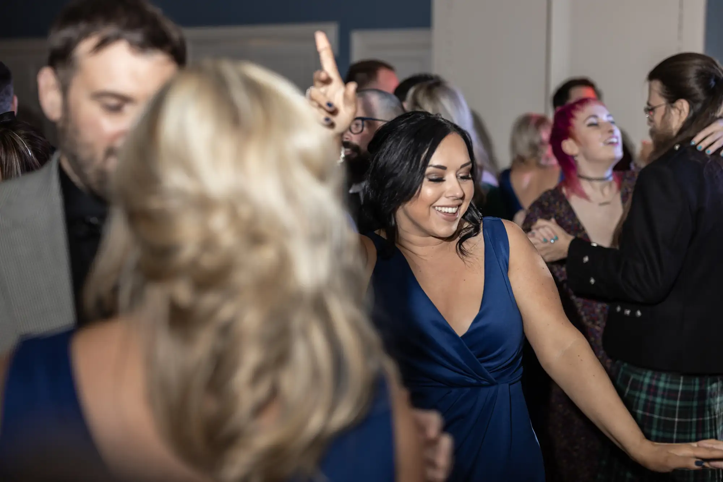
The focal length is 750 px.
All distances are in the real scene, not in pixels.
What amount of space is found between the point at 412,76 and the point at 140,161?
2.94 m

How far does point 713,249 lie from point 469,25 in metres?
3.19

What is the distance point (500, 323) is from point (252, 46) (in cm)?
525

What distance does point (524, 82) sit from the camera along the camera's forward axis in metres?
4.86

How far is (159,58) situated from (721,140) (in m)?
1.63

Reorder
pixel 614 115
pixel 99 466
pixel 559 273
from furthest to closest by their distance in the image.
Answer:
pixel 614 115, pixel 559 273, pixel 99 466

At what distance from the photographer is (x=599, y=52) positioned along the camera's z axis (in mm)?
4766

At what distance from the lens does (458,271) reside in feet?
6.10

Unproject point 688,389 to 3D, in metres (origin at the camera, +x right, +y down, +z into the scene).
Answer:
(0.96, 0.44, 2.20)

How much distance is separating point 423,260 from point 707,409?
1.01 meters

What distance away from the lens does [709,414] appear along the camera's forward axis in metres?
2.20

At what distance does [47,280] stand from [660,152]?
1779 mm

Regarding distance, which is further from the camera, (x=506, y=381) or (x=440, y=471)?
(x=506, y=381)

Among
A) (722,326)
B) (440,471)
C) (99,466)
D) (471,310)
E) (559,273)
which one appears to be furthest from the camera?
(559,273)

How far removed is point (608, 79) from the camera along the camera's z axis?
4730 millimetres

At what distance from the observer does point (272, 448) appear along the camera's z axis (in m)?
0.73

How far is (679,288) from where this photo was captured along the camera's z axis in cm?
217

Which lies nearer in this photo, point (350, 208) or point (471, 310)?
point (471, 310)

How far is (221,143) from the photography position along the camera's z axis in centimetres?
71

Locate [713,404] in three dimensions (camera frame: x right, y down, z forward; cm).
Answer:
(104, 48, 220)

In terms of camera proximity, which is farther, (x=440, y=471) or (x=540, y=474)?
(x=540, y=474)

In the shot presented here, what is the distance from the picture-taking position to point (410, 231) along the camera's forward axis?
1908mm

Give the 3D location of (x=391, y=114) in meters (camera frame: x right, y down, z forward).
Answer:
(0.10, -0.44, 2.58)
